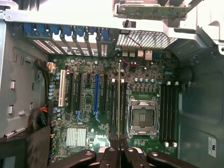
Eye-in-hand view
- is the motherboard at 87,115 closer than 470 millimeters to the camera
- yes
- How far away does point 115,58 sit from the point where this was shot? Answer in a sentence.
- From where the picture was taken, point 115,58 is about 348 millimeters away.
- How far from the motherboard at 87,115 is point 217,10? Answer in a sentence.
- The segment joining point 217,10 and the motherboard at 87,115 has a length of 469 millimeters.
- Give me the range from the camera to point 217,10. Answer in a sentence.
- The photo places point 217,10 at a depth of 392 millimeters.
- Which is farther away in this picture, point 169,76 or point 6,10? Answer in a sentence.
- Of point 169,76 and point 6,10, the one sitting further away is point 169,76.
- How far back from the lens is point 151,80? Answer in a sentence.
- In this image, the depth of point 151,80 is roughly 343 millimeters.
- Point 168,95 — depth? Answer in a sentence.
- The distance from the camera to point 168,95 is 348 millimeters.
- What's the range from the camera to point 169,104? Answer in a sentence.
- The estimated depth of point 169,104 from the camera is 346 millimeters.
